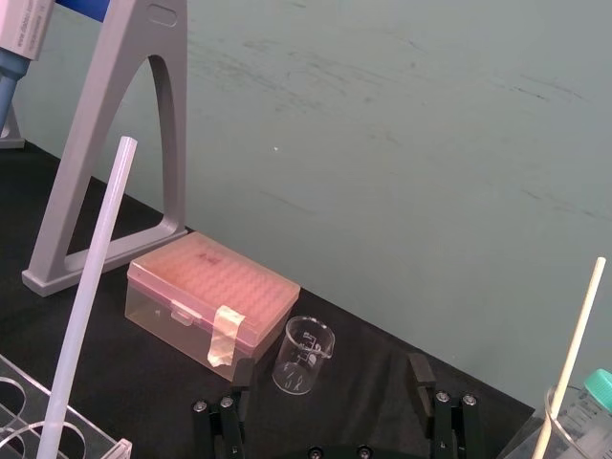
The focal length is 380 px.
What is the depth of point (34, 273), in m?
0.29
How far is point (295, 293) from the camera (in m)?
0.32
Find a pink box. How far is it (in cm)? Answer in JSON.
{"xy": [179, 282], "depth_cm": 28.5}
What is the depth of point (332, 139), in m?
0.64
